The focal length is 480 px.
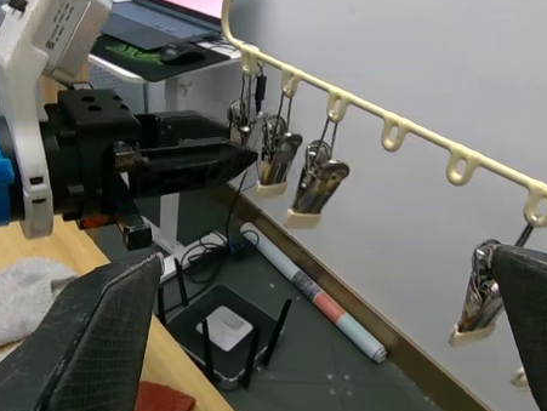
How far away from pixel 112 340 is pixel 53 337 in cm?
1.1

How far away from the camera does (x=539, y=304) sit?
0.084 meters

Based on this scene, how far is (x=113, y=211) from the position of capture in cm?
22.8

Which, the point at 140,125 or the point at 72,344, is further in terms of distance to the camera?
the point at 140,125

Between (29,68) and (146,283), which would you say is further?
(29,68)

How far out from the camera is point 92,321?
0.233 feet

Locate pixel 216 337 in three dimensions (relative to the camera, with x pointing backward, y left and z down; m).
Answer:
(-1.128, 0.135, 0.316)

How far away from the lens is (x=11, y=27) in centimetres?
19.3

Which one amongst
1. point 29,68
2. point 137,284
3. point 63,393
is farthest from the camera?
point 29,68

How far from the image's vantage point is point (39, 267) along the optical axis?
44.0 cm

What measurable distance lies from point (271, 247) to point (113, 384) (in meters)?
1.393

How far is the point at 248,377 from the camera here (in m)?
1.070

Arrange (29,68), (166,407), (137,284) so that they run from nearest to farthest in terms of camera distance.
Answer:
1. (137,284)
2. (29,68)
3. (166,407)

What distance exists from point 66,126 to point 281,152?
11.2 cm

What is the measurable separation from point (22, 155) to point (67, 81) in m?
0.040

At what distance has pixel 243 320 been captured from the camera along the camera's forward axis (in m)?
1.186

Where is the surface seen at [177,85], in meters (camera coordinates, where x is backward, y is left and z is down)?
(-1.093, 0.219, -0.275)

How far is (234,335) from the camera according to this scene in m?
1.143

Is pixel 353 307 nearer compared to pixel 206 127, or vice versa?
pixel 206 127

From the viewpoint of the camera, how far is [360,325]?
1.264 m

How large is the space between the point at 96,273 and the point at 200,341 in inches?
42.71

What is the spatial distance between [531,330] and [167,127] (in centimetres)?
20.0

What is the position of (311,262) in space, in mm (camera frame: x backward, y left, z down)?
(-1391, -112, 169)
